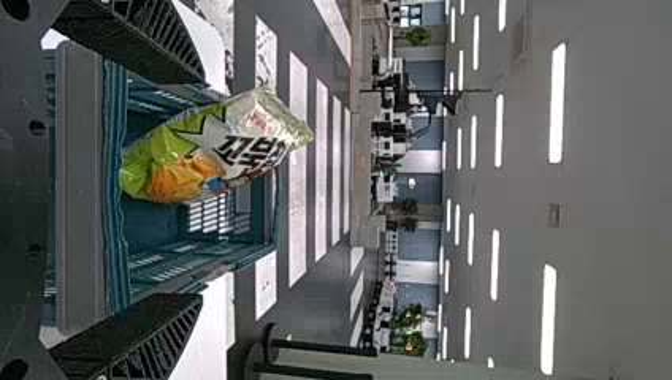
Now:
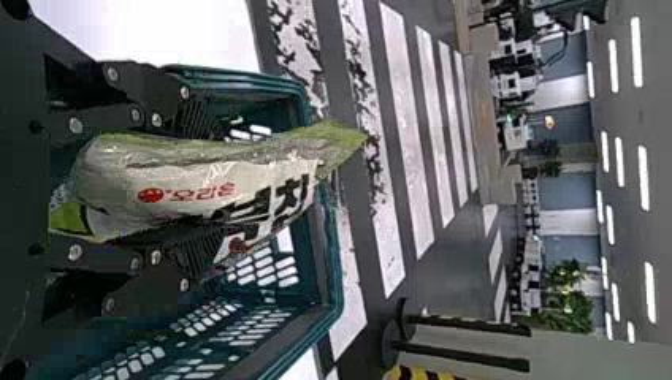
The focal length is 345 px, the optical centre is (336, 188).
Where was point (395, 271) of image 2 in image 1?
[268, 295]
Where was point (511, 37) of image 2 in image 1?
[390, 107]
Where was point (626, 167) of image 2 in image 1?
[461, 229]
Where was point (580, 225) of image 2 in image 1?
[426, 275]
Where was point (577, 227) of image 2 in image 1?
[423, 276]
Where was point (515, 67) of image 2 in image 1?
[391, 132]
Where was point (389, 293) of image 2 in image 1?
[259, 316]
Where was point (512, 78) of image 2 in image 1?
[388, 141]
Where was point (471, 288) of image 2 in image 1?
[332, 322]
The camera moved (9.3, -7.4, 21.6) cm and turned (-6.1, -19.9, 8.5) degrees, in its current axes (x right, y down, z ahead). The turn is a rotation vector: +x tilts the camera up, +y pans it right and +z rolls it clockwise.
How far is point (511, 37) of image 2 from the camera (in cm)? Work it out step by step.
Same point in image 1: (390, 107)
Lens distortion: small
Without the rotation = (390, 107) rotated by (6.1, 19.9, -8.5) degrees = (511, 36)
Shift in y = 36 - 37 = -1 px, too small to triangulate
Depth by eye: about 760.9 cm
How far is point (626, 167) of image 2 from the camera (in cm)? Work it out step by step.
Same point in image 1: (461, 229)
Lens distortion: small
Without the rotation = (461, 229) rotated by (6.1, 19.9, -8.5) degrees = (625, 164)
Shift in y = 164 - 167 = -3 px, too small to triangulate
Depth by eye: about 778.2 cm
